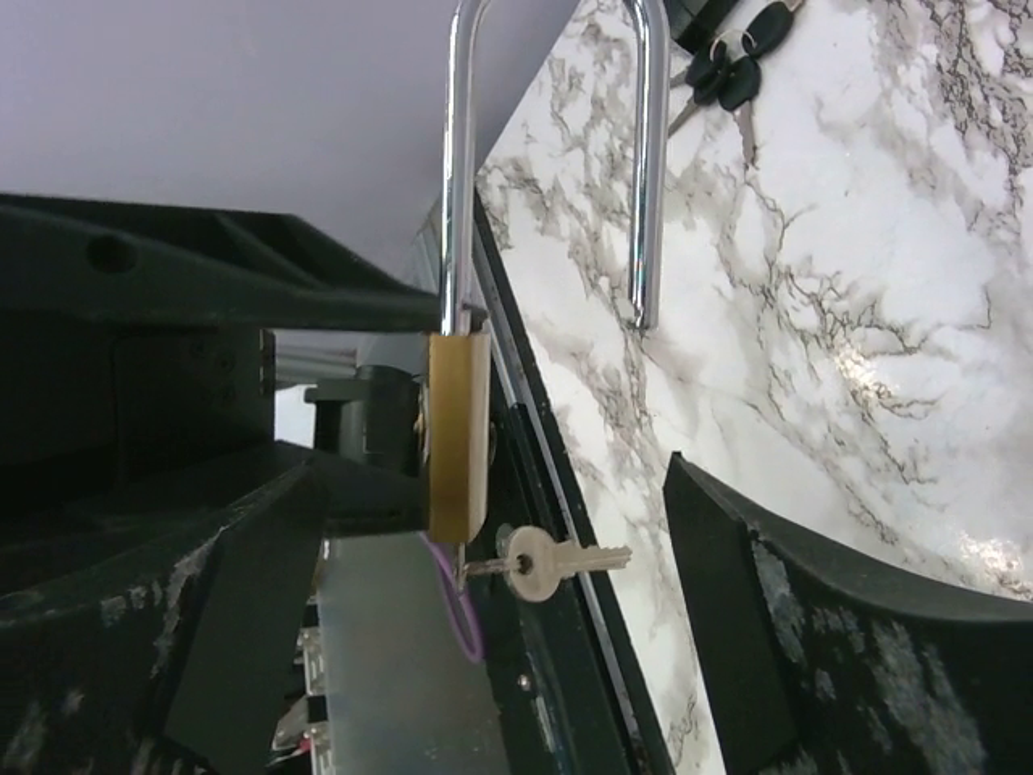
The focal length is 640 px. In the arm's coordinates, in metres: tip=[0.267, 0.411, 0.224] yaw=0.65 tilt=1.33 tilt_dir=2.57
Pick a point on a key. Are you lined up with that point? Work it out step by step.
Key: at (736, 96)
Where the gripper would land if it went straight down: (903, 512)
Error right in the image: about -0.045 m
Error up in the image: about 0.236 m
Image right, in the arm's axes = (cos(yaw), sin(yaw)) = (cos(0.65), sin(0.65)) = (0.796, 0.605)
Image up, in the arm's axes = (-sin(yaw), cos(yaw)) = (-0.605, 0.796)
Move = error right * image right + error up * image up = -0.045 * (0.796, 0.605) + 0.236 * (-0.605, 0.796) = (-0.179, 0.161) m
Target = tip + move = (0.267, 0.411) + (-0.179, 0.161) = (0.088, 0.572) m
Length of the move = sqrt((-0.179)^2 + 0.161^2) = 0.241 m
Lined up (within 0.02 m)? 0.241 >= 0.02, so no
